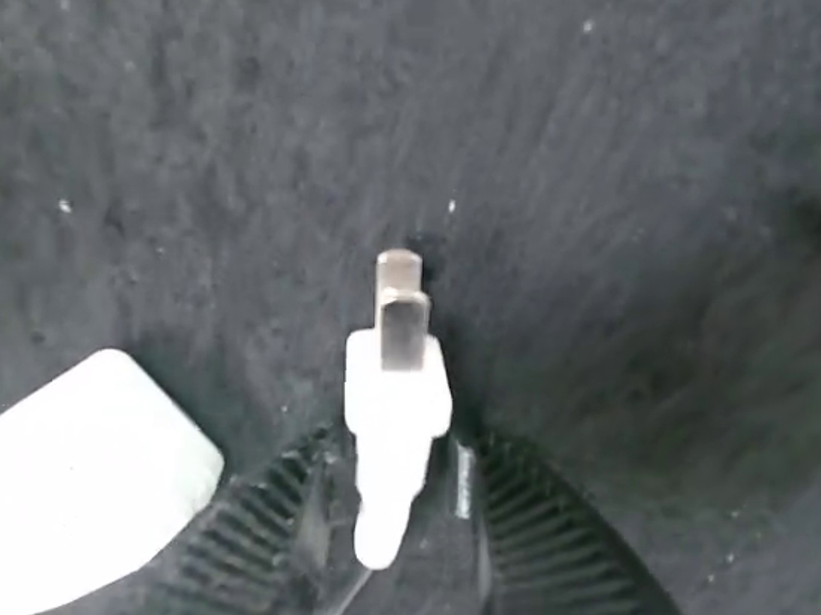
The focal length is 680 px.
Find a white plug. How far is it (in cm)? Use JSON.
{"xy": [399, 406], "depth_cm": 10.2}
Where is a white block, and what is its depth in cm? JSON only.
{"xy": [73, 485], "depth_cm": 10.4}
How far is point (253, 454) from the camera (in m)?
0.122
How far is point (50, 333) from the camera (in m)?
0.113
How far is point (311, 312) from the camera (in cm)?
10.8
